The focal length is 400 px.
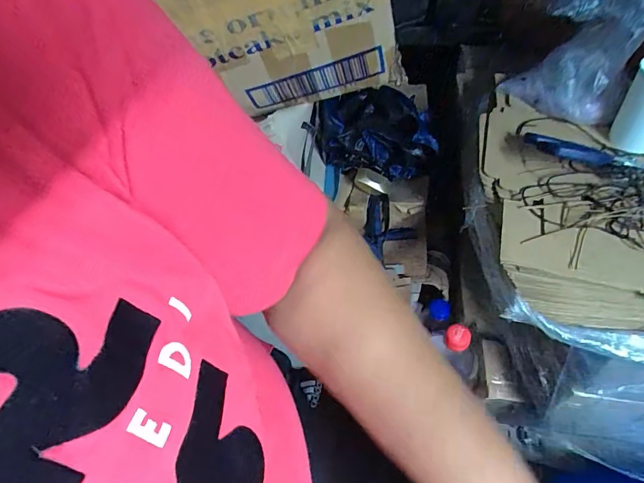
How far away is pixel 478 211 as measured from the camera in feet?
1.425

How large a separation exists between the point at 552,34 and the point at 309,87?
0.310m

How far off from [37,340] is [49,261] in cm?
2.3

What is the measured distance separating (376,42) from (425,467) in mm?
392

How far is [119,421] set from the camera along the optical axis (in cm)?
12.6

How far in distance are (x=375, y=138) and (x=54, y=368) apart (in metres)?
0.492

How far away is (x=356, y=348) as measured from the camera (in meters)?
0.240

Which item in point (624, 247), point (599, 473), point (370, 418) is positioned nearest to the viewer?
point (370, 418)

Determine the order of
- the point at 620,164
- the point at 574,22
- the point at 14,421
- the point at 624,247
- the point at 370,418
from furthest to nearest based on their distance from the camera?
the point at 574,22 > the point at 620,164 > the point at 624,247 > the point at 370,418 > the point at 14,421

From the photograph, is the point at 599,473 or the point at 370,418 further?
the point at 599,473

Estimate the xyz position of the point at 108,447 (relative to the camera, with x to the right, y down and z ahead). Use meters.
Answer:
(-0.065, 0.063, 0.122)

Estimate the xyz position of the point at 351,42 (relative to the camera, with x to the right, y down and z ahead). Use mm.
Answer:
(30, -208, 416)

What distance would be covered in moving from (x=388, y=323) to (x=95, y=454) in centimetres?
16.4

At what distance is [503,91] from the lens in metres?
0.531

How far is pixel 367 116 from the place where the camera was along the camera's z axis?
53.5cm

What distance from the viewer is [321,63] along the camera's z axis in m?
0.437

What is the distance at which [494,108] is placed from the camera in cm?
50.6

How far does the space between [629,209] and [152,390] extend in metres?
0.450

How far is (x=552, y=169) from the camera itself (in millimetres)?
429

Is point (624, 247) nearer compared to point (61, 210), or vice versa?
point (61, 210)

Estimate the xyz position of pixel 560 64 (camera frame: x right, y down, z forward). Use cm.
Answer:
(29.2, -21.7, 48.8)

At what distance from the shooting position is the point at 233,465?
15.5 centimetres

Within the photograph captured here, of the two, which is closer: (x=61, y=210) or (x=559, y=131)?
(x=61, y=210)
